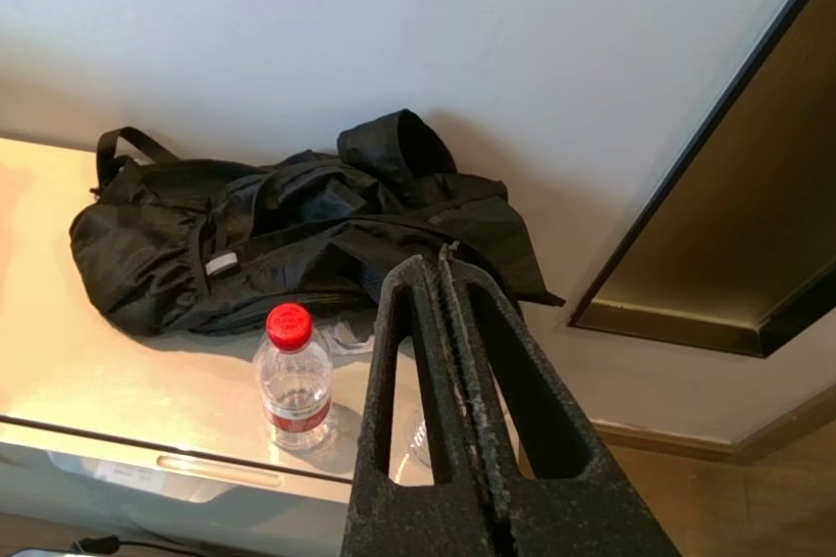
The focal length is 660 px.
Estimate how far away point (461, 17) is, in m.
0.561
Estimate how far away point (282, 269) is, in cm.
58.7
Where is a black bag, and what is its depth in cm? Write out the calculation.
Location: (215, 240)
Opposite edges: (70, 237), (513, 209)
Apparent size = √((513 − 70)² + (237 − 209)²) = 444 px
True size ≈ 43.9 cm
Distance = focal length × true size ÷ apparent size = 660 × 43.9 ÷ 444 = 65.3 cm
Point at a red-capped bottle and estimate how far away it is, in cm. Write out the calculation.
Location: (293, 359)
Opposite edges: (259, 385), (332, 369)
Apparent size = √((332 − 259)² + (385 − 369)²) = 75 px
True size ≈ 5.7 cm
Distance = focal length × true size ÷ apparent size = 660 × 5.7 ÷ 75 = 50.2 cm
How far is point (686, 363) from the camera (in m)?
1.108
